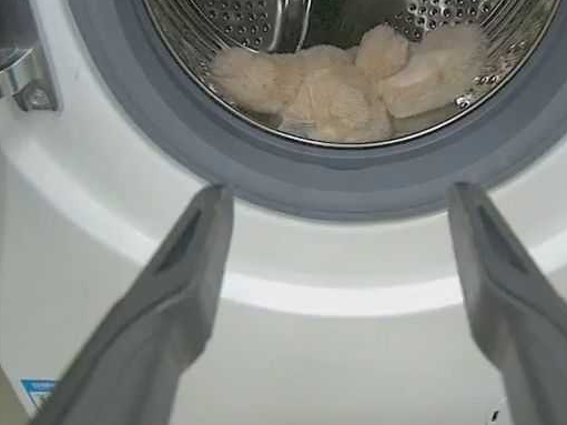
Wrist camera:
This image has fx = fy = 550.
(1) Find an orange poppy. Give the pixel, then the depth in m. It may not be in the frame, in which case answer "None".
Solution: None
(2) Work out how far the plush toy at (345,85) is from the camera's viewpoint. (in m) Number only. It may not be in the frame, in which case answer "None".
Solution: 0.483
